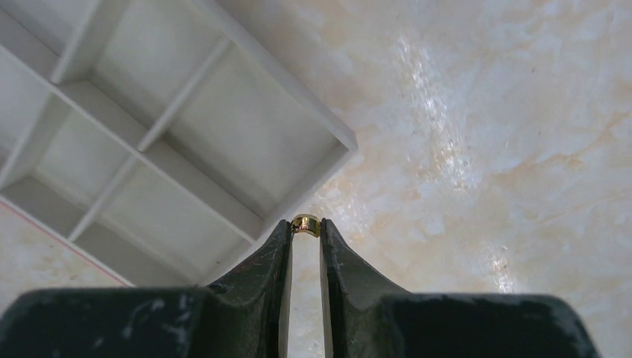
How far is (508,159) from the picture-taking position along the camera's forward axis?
187 mm

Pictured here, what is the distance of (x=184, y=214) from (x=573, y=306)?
277 millimetres

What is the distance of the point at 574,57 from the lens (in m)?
0.164

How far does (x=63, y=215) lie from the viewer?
0.656 ft

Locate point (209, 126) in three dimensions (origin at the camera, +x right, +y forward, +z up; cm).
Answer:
(-6.3, 19.0, 3.2)

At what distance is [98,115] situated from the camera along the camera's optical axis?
0.545ft

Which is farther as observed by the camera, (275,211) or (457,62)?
(275,211)

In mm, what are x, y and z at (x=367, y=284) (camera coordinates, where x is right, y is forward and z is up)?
(12, 77, -25)

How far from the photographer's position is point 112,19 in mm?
165

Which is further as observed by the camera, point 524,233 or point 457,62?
point 524,233

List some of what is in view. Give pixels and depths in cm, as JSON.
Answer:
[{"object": "tray", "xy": [298, 93], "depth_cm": 16.7}, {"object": "worktop", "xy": [484, 148], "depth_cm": 18.5}]

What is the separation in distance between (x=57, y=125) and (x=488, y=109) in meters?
0.252

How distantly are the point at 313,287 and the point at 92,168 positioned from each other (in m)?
0.166

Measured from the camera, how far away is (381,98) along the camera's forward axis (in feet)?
0.584

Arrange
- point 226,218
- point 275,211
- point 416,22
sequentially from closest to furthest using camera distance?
point 416,22
point 226,218
point 275,211

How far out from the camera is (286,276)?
0.091 metres

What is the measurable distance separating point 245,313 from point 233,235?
18.2 cm

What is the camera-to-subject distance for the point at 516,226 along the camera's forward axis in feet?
0.666
